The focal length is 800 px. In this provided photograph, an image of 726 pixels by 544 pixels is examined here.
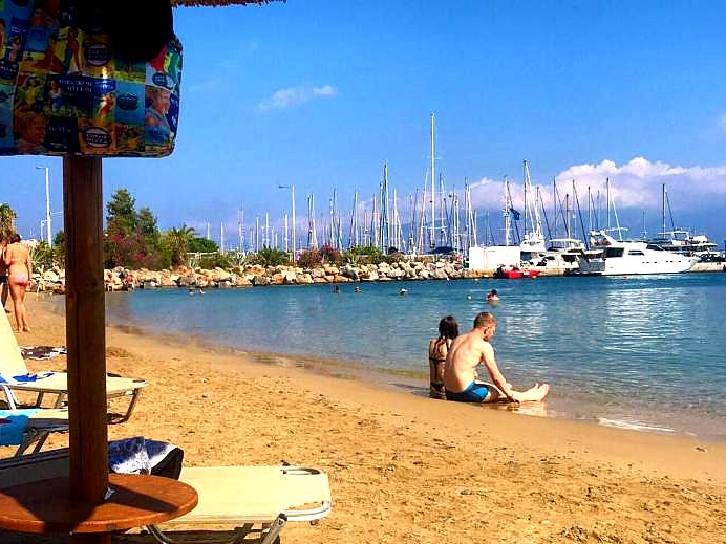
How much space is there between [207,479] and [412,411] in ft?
16.9

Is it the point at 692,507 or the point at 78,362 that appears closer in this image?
the point at 78,362

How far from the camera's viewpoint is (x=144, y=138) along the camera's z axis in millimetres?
2108

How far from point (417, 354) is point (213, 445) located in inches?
390

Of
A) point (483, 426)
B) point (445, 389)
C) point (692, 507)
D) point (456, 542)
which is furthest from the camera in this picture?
point (445, 389)

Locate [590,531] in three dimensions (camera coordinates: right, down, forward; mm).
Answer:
(1128, 1292, 3969)

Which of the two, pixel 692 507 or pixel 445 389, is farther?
pixel 445 389

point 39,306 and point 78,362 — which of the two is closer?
point 78,362

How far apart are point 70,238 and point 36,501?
777 millimetres

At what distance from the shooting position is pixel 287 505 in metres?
2.98

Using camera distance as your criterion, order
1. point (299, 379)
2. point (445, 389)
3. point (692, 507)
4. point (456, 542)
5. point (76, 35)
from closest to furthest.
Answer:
point (76, 35) < point (456, 542) < point (692, 507) < point (445, 389) < point (299, 379)

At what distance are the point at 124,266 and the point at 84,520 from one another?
66.8 m

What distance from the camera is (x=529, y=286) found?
6012cm

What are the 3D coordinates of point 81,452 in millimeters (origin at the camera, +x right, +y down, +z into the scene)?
(-812, 520, 2301)

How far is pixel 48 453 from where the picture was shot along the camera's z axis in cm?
371

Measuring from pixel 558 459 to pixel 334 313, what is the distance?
24.4 m

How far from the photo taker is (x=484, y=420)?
7.73 m

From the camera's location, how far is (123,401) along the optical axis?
7.42 meters

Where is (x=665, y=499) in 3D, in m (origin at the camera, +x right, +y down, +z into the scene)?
(1.81, 1.36, 4.78)

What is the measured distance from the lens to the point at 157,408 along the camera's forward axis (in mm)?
7098

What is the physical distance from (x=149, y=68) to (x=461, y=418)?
6.22 metres

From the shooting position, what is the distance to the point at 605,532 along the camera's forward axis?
397cm

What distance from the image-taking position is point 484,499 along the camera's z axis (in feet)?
14.8
